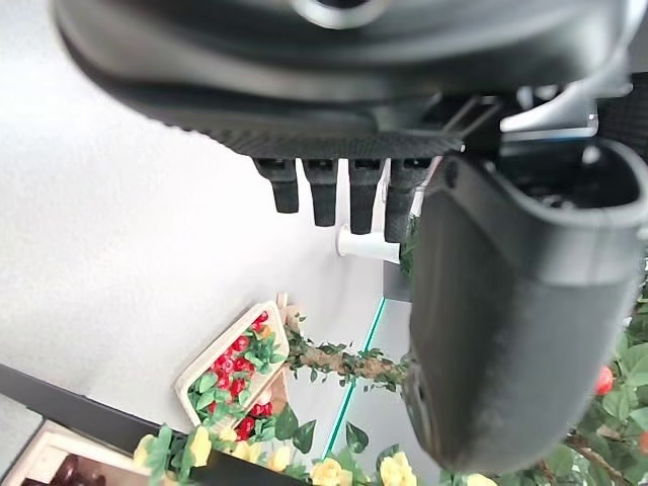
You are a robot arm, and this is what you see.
| point (256,284) distance from viewpoint | 46 in |
| depth reading for point (109,383) | 28 in |
| point (120,261)–point (266,405) distance | 25 in |
| measured distance point (79,329) to point (477,323) | 32 in |
| spatial distance point (110,262) to point (109,383) | 11 in |
| point (79,329) depth estimate | 25 in |
| point (120,261) depth (from camera) | 28 in |
| depth reading for point (266,405) | 40 in |
